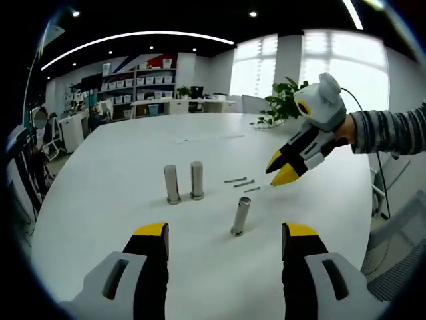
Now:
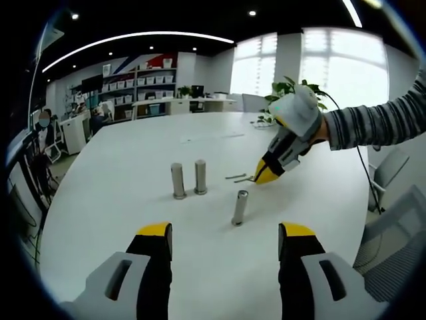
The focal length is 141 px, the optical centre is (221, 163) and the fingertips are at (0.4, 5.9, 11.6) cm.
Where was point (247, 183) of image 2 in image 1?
[248, 188]
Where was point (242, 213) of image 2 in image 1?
[242, 223]
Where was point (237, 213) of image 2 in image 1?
[238, 222]
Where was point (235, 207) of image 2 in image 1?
[236, 216]
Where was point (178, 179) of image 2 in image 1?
[172, 182]
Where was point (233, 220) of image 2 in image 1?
[233, 229]
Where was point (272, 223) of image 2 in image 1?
[273, 232]
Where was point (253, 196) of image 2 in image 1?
[255, 204]
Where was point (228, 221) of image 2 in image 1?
[227, 230]
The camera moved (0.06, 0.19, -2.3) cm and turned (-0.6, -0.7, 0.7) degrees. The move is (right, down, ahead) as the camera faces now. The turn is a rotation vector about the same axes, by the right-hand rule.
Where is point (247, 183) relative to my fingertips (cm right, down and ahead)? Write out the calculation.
In image 1: (248, 188)
Lens distortion: small
Without the rotation = (248, 188) rotated by (0.6, 0.7, -0.7) degrees = (250, 186)
Shift in x = 250 − 247 = 3 px, too small to triangulate
Estimated depth ≈ 30.6 cm
Right of the camera = (x − centre x) × depth ÷ focal length = (247 − 221) × 30.6 ÷ 141 = 5.6 cm
Down from the camera = (y − centre y) × depth ÷ focal length = (183 − 163) × 30.6 ÷ 141 = 4.3 cm
Offset = (right, down, depth) − fingertips = (5.6, 4.3, 30.6) − (0.4, 5.9, 11.6) = (5.2, -1.6, 19.0) cm
Would closing now pinch that exact spot? no
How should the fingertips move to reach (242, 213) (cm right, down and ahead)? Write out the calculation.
In image 1: (242, 223)
Lens distortion: small
Without the rotation = (242, 223) rotated by (0.6, 0.7, -0.7) degrees = (244, 221)
Shift in y = 221 − 213 = 8 px, too small to triangulate
Estimated depth ≈ 19.5 cm
Right of the camera ≈ 2.9 cm
Down from the camera ≈ 7.3 cm
Offset = (right, down, depth) − fingertips = (2.9, 7.3, 19.5) − (0.4, 5.9, 11.6) = (2.5, 1.4, 7.9) cm
Would closing now pinch that exact spot? no
